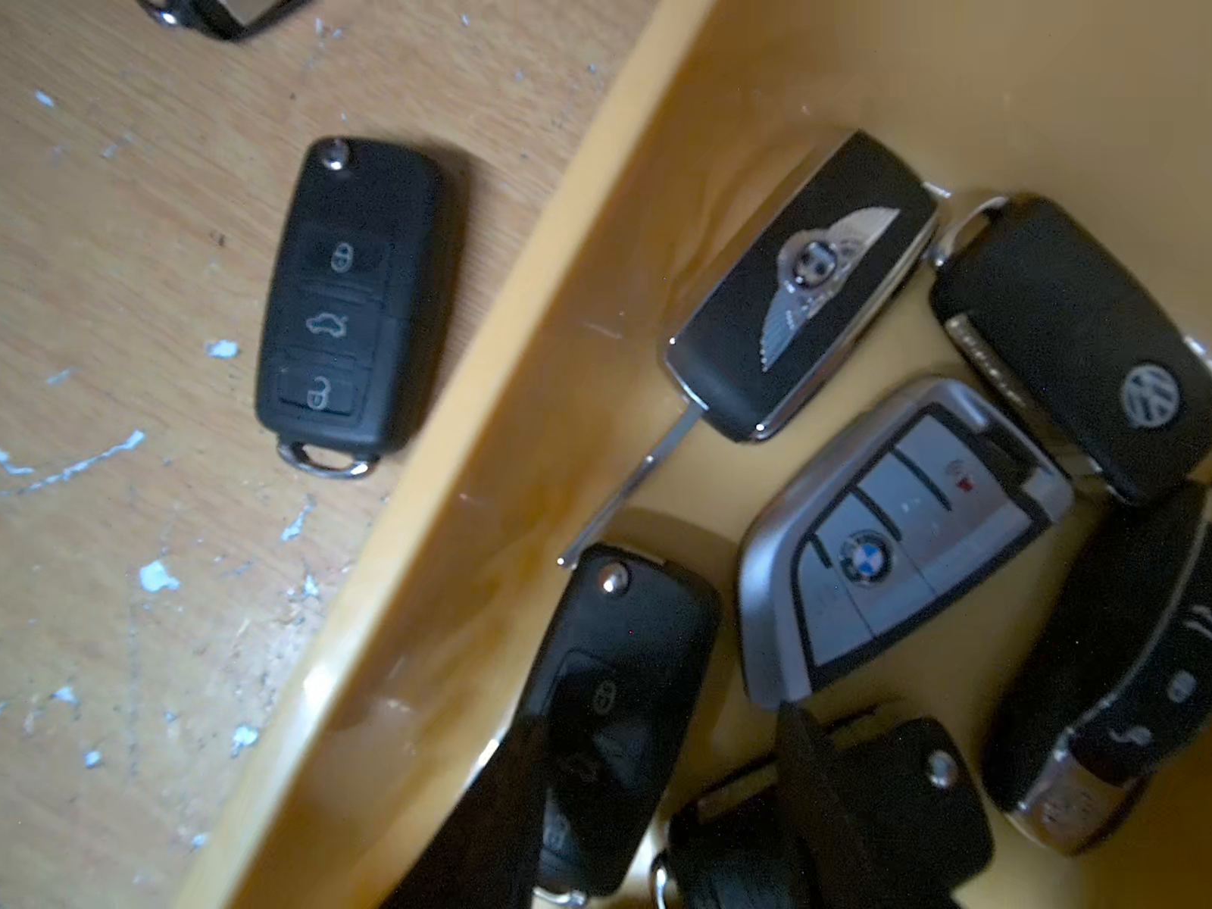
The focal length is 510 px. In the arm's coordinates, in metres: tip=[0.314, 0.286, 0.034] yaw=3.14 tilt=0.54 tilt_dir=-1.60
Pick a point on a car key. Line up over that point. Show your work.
Car key: pixel (628, 692)
Spot straight below the gripper: (651, 726)
Offset right in the picture ≈ -0.005 m
Offset up in the picture ≈ 0.006 m
Picture right, in the arm's axes = (cos(yaw), sin(yaw)) = (cos(3.14), sin(3.14)) = (-1.000, 0.002)
Picture up, in the arm's axes = (-sin(yaw), cos(yaw)) = (-0.002, -1.000)
Move = offset right × picture right + offset up × picture up = -0.005 × (-1.000, 0.002) + 0.006 × (-0.002, -1.000) = (0.005, -0.006) m
Target = tip + move = (0.314, 0.286) + (0.005, -0.006) = (0.319, 0.280) m
Length of the move = √(0.005² + (-0.006)²) = 0.008 m
Lined up to begin with (within 0.02 m)? 0.008 < 0.02, so yes
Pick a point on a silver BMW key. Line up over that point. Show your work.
Silver BMW key: pixel (898, 544)
Spot straight below the gripper: (651, 726)
Offset right in the picture ≈ 0.050 m
Offset up in the picture ≈ 0.033 m
Picture right, in the arm's axes = (cos(yaw), sin(yaw)) = (cos(3.14), sin(3.14)) = (-1.000, 0.002)
Picture up, in the arm's axes = (-sin(yaw), cos(yaw)) = (-0.002, -1.000)
Move = offset right × picture right + offset up × picture up = 0.050 × (-1.000, 0.002) + 0.033 × (-0.002, -1.000) = (-0.050, -0.033) m
Target = tip + move = (0.314, 0.286) + (-0.050, -0.033) = (0.264, 0.253) m
Length of the move = √((-0.050)² + (-0.033)²) = 0.060 m
Lined up to begin with (within 0.02 m)? 0.060 ≥ 0.02, so no
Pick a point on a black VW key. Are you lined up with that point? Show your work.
Black VW key: pixel (1078, 347)
Spot straight below the gripper: (651, 726)
Offset right in the picture ≈ 0.087 m
Offset up in the picture ≈ 0.071 m
Picture right, in the arm's axes = (cos(yaw), sin(yaw)) = (cos(3.14), sin(3.14)) = (-1.000, 0.002)
Picture up, in the arm's axes = (-sin(yaw), cos(yaw)) = (-0.002, -1.000)
Move = offset right × picture right + offset up × picture up = 0.087 × (-1.000, 0.002) + 0.071 × (-0.002, -1.000) = (-0.087, -0.071) m
Target = tip + move = (0.314, 0.286) + (-0.087, -0.071) = (0.227, 0.215) m
Length of the move = √((-0.087)² + (-0.071)²) = 0.112 m
Lined up (within 0.02 m)? 0.112 ≥ 0.02, so no
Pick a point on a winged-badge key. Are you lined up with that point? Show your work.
Winged-badge key: pixel (802, 292)
Spot straight below the gripper: (651, 726)
Offset right in the picture ≈ 0.029 m
Offset up in the picture ≈ 0.081 m
Picture right, in the arm's axes = (cos(yaw), sin(yaw)) = (cos(3.14), sin(3.14)) = (-1.000, 0.002)
Picture up, in the arm's axes = (-sin(yaw), cos(yaw)) = (-0.002, -1.000)
Move = offset right × picture right + offset up × picture up = 0.029 × (-1.000, 0.002) + 0.081 × (-0.002, -1.000) = (-0.029, -0.081) m
Target = tip + move = (0.314, 0.286) + (-0.029, -0.081) = (0.285, 0.205) m
Length of the move = √((-0.029)² + (-0.081)²) = 0.086 m
Lined up (within 0.02 m)? 0.086 ≥ 0.02, so no
